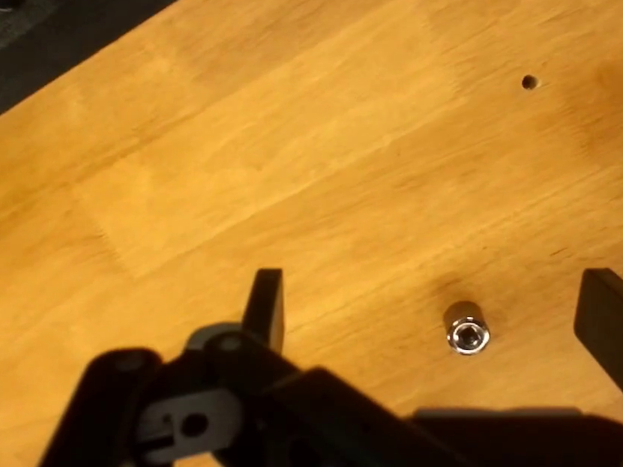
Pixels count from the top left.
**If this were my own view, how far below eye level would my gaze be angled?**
Approx. 73 degrees.

